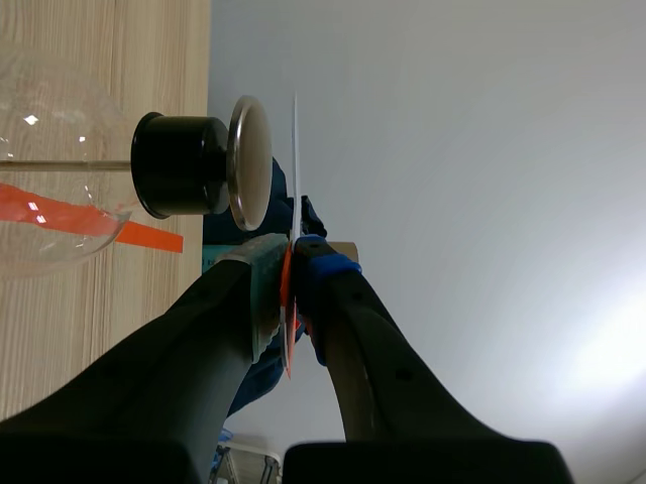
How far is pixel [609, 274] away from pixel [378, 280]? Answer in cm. 71.2 cm
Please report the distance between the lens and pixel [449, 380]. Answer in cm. 153.9 cm
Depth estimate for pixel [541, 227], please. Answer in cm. 111.5 cm
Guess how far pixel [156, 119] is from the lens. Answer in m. 0.139 m
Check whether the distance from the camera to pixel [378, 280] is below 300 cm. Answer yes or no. Yes
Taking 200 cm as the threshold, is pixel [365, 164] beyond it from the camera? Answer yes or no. No
